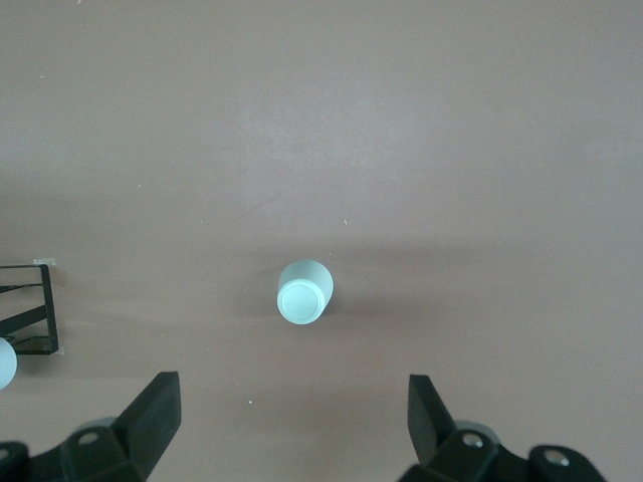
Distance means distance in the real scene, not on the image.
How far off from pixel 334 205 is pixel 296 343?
0.671 feet

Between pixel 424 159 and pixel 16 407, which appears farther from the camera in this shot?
pixel 16 407

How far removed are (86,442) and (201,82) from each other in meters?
0.498

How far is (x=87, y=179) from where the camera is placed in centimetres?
53.5

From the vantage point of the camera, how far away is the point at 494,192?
519mm

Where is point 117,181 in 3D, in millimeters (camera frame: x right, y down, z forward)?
(-286, -85, 534)

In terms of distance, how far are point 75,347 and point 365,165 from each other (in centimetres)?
49.7

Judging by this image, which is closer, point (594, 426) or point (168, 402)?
point (168, 402)

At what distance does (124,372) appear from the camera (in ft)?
1.874

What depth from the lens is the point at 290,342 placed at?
55.7 cm

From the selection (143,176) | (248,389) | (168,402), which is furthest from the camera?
(248,389)

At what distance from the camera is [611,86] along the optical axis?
0.496 meters

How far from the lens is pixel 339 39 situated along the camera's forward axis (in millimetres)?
499

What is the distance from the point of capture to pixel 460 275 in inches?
21.10

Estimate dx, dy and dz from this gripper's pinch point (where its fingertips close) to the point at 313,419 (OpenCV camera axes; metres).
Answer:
(-0.004, 0.201, 0.408)

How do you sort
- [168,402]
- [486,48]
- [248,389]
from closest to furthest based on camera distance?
[168,402] < [486,48] < [248,389]

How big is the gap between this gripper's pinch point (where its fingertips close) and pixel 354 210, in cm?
38.3

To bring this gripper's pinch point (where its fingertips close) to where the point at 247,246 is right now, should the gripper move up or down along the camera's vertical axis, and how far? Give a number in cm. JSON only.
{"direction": "up", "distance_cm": 5.4}

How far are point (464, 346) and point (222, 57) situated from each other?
1.690 feet

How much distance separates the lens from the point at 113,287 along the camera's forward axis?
0.554 m

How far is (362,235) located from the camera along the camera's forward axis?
1.748 feet

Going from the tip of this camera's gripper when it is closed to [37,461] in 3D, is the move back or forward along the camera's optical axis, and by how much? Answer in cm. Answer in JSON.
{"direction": "back", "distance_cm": 6.0}

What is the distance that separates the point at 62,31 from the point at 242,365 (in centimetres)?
51.3

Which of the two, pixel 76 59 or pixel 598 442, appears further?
pixel 598 442

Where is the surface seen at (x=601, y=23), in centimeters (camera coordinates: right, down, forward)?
(34.9, -27.6, 48.6)

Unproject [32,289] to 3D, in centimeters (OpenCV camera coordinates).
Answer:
(-42.1, 6.8, 55.6)

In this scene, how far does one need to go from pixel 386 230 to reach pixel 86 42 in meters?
0.471
